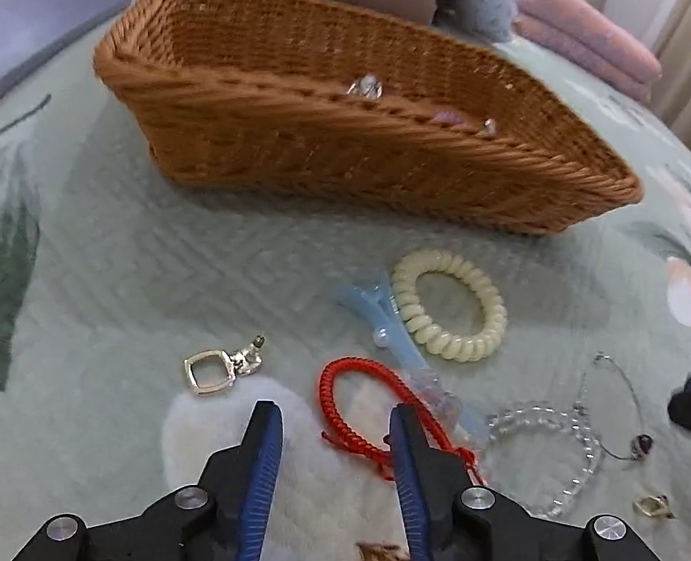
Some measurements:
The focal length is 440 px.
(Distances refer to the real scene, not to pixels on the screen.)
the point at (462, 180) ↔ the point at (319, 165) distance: 0.07 meters
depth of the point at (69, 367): 0.12 meters
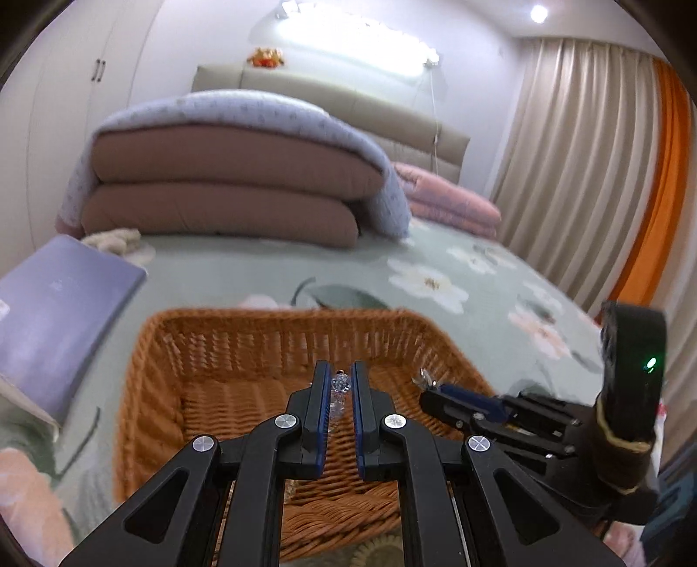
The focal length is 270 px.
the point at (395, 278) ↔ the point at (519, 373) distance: 0.30 meters
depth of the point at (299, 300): 0.38 meters
